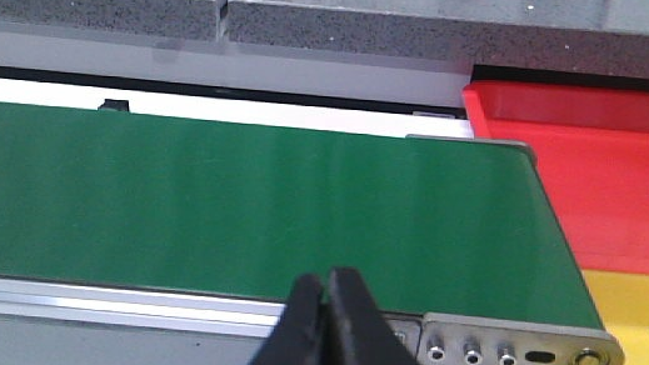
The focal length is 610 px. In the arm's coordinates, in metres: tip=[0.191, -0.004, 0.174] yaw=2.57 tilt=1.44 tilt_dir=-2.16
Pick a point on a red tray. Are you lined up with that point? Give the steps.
Red tray: at (602, 168)
Where the gripper would land, going straight down: below the picture
Gap right in the picture ≈ 0.227 m
Gap up in the picture ≈ 0.344 m
Picture right, in the arm's axes = (cos(yaw), sin(yaw)) = (cos(2.57), sin(2.57)) = (-0.841, 0.541)
Picture up, in the arm's axes = (-sin(yaw), cos(yaw)) = (-0.541, -0.841)
Move = gap right * picture right + gap up * picture up = 0.227 * (-0.841, 0.541) + 0.344 * (-0.541, -0.841) = (-0.377, -0.166) m
Goal = tip + move = (0.191, -0.004) + (-0.377, -0.166) = (-0.186, -0.170) m
Length of the move = sqrt((-0.377)^2 + (-0.166)^2) = 0.412 m
Lined up (within 0.02 m)? 0.412 >= 0.02, so no
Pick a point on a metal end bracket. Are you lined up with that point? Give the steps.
Metal end bracket: at (520, 353)
Where the gripper would land, going straight down: below the picture
Gap right in the picture ≈ 0.082 m
Gap up in the picture ≈ 0.094 m
Picture right, in the arm's axes = (cos(yaw), sin(yaw)) = (cos(2.57), sin(2.57)) = (-0.841, 0.541)
Picture up, in the arm's axes = (-sin(yaw), cos(yaw)) = (-0.541, -0.841)
Move = gap right * picture right + gap up * picture up = 0.082 * (-0.841, 0.541) + 0.094 * (-0.541, -0.841) = (-0.120, -0.035) m
Goal = tip + move = (0.191, -0.004) + (-0.120, -0.035) = (0.071, -0.039) m
Length of the move = sqrt((-0.120)^2 + (-0.035)^2) = 0.125 m
Lined up (within 0.02 m)? 0.125 >= 0.02, so no
